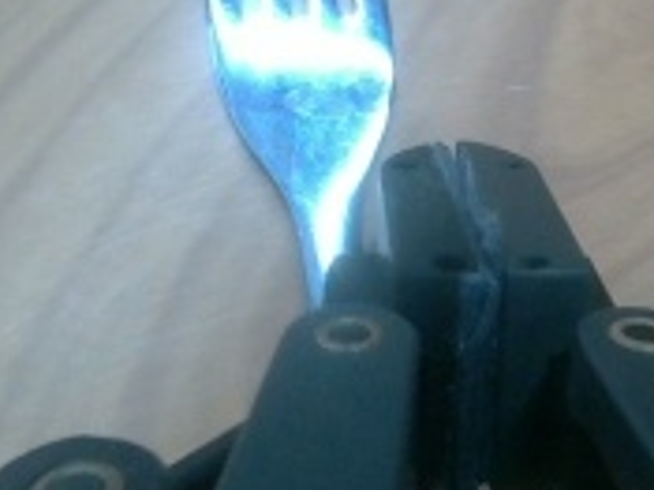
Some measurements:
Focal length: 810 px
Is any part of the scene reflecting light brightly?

Yes, there is a bright glare.

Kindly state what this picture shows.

The picture shows a shiny metal fork on a pale, streaked surface beside the closed dark jaws of a gripper.

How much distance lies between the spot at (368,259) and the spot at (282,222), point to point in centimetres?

2.4 centimeters

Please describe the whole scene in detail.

A shiny metal fork lies on a pale surface with faint, darker diagonal streaks, and its tines are partly cut off by the top edge of the picture. The dark jaws and linkages of a gripper occupy the lower right and bottom of the view, hiding the lower part of the fork's handle. Strong light glares off the fork's head and neck.

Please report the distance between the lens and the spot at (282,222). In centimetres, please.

10.9 centimeters

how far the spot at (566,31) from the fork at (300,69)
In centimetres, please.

3.8 centimeters

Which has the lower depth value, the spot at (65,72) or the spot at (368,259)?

the spot at (368,259)

